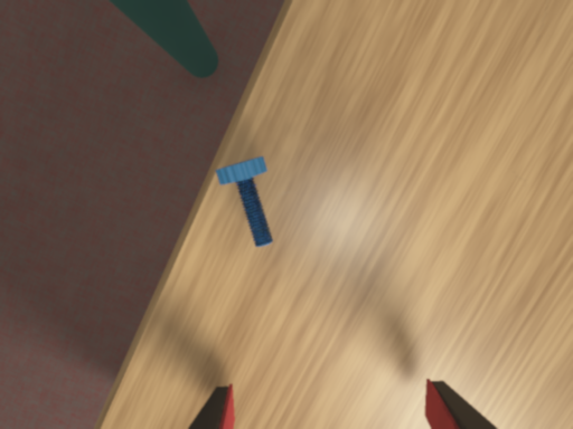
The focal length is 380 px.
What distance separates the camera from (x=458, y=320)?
0.11m

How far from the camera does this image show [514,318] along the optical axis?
0.11m

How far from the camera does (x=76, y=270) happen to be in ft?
3.49

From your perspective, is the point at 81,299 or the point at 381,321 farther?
the point at 81,299

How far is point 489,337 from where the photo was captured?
0.358ft

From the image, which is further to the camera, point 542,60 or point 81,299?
point 81,299

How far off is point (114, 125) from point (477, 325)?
1.06 metres

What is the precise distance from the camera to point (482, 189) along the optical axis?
0.331 feet

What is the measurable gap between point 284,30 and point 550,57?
6.8 cm

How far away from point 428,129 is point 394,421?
0.09 metres

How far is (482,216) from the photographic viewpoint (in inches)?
4.03

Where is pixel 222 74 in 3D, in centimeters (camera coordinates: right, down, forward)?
(-16.9, -36.8, 98.4)

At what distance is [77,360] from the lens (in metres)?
1.11

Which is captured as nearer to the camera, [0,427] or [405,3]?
[405,3]

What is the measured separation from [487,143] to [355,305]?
5.6cm

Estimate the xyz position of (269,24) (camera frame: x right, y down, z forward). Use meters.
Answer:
(-0.045, -0.491, 0.967)

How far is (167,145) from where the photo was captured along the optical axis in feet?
3.32

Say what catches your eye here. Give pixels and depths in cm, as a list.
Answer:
- bolt [249, 196]: 9.0 cm
